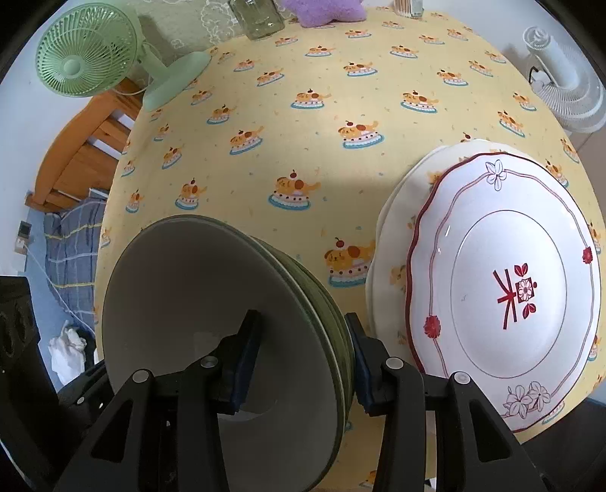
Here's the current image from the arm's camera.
1. quick q: the point at column 110, row 242 under 20 in from the cam? Write 1 for yes and 0 for no.
1
2. Please compute the straight-line distance between the point at column 352, row 286 and the point at column 348, row 304.
~0.5 in.
3. Let me check the distance from the point at column 293, row 192 to the point at column 110, row 242.
~10.8 in.
